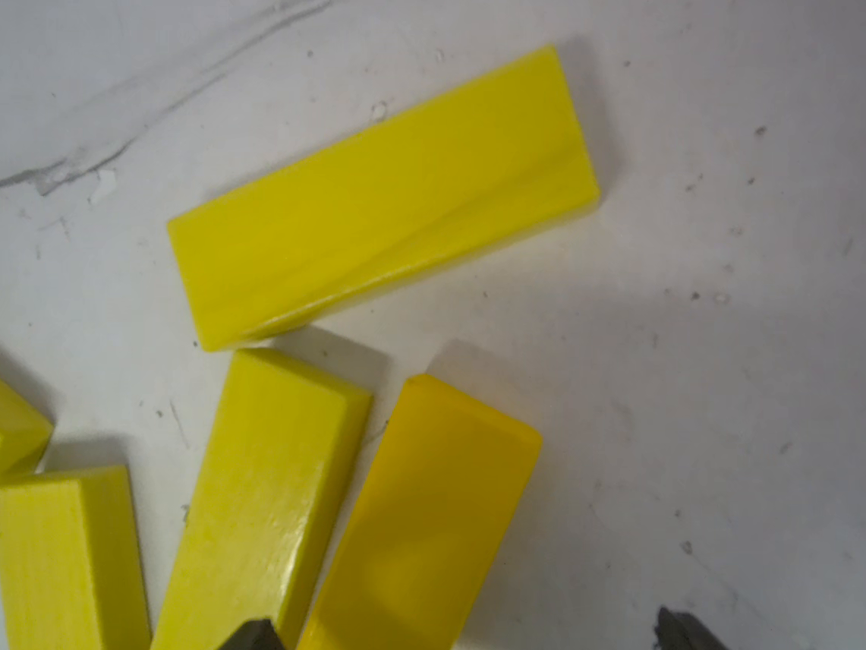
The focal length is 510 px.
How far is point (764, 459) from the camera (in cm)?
10.4
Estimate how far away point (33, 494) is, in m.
0.125
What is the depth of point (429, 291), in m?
0.117
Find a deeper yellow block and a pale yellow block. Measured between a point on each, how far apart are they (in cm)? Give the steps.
Deeper yellow block: pixel (414, 539), depth ≈ 10.4 cm
Pale yellow block: pixel (256, 509), depth ≈ 11.5 cm
Difference in the image plane ≈ 3.7 cm
Depth difference = 11.5 - 10.4 = 1.1 cm
Straight-line distance = √(difference in the image plane² + depth difference²) = √(3.7² + 1.1²) = 3.9 cm
